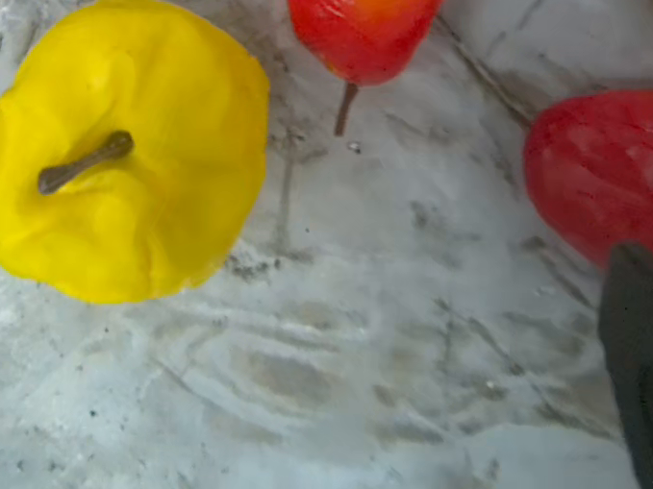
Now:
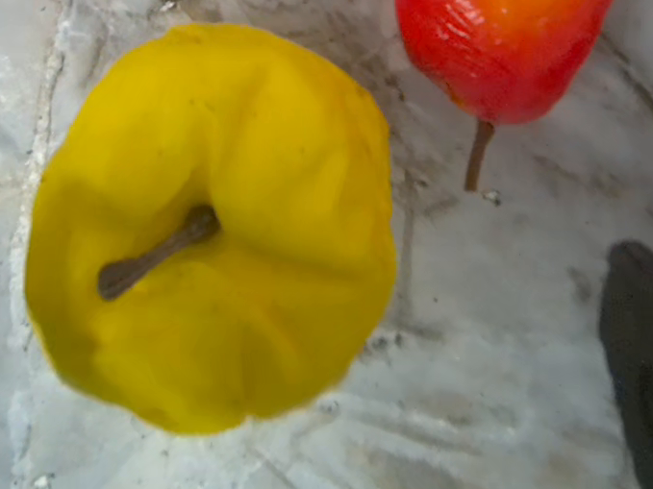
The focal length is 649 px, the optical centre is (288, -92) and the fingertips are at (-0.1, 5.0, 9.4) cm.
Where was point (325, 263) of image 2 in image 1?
[210, 162]
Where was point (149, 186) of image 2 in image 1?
[79, 112]
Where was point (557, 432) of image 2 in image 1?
[397, 329]
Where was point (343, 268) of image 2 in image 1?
[223, 164]
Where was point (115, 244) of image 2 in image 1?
[52, 154]
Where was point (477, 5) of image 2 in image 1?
out of view
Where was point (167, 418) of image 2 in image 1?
[84, 287]
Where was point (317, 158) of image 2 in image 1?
[209, 88]
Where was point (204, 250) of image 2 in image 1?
[120, 161]
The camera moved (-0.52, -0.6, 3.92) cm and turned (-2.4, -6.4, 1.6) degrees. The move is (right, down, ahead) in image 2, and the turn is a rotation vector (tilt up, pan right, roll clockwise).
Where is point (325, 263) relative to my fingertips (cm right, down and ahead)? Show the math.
Same point in image 1: (210, 162)
Lens distortion: small
With the camera's turn undone = (210, 162) rotated by (2.4, 6.4, -1.6) degrees = (290, 131)
Disparity in y = 131 - 263 = -132 px
Pixels from centre = 131 - (-92) = 223 px
Depth = (focal length * move down - pixels from centre * move ahead) / disparity = (649 * (-0.6) - 223 * 3.92) / (-132) = (-389.4 - 874.16) / (-132) = -1263.56 / (-132) = 9.6 cm
Right of the camera: about 0.6 cm
Down from the camera: about 4.9 cm
Offset = (right, down, depth) - fingertips = (0.6, 4.9, 9.6) - (-0.1, 5.0, 9.4) = (0.7, -0.1, 0.2) cm
If I closed now, would that point be between the fingertips? yes
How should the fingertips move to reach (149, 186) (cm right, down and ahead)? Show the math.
Same point in image 1: (79, 112)
Lens distortion: small
With the camera's turn undone = (79, 112) rotated by (2.4, 6.4, -1.6) degrees = (164, 82)
Disparity in y = 82 - 186 = -104 px
Pixels from centre = 82 - (-92) = 174 px
Depth = (focal length * move down - pixels from centre * move ahead) / disparity = (649 * (-0.6) - 174 * 3.92) / (-104) = (-389.4 - 682.08) / (-104) = -1071.48 / (-104) = 10.3 cm
Right of the camera: about -2.2 cm
Down from the camera: about 4.1 cm
Offset = (right, down, depth) - fingertips = (-2.2, 4.1, 10.3) - (-0.1, 5.0, 9.4) = (-2.1, -0.9, 0.9) cm
If I closed now, would that point be between the fingertips? maybe
